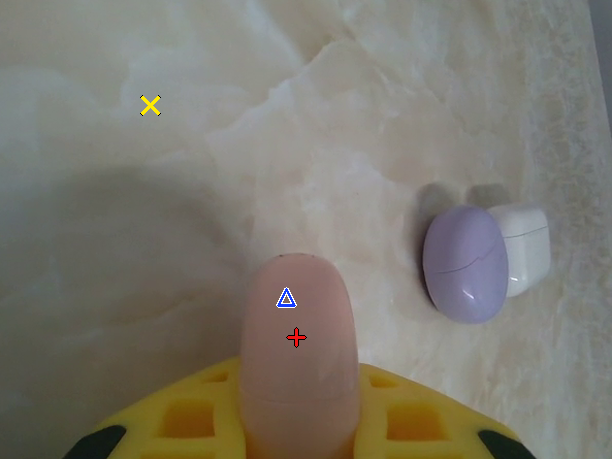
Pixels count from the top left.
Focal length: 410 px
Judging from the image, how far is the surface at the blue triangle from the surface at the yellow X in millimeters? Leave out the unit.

59

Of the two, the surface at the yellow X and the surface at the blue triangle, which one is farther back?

surface at the yellow X

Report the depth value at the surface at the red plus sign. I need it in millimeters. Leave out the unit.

63

